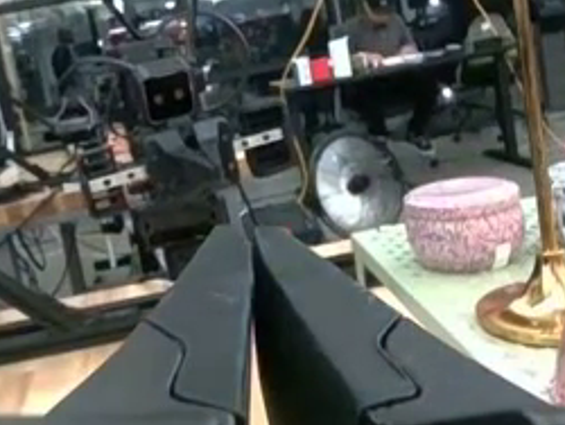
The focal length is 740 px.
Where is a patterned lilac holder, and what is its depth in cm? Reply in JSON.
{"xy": [459, 211], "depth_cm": 38.0}
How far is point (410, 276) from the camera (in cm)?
39.6
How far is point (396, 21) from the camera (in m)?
3.849
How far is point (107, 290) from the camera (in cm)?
87.0
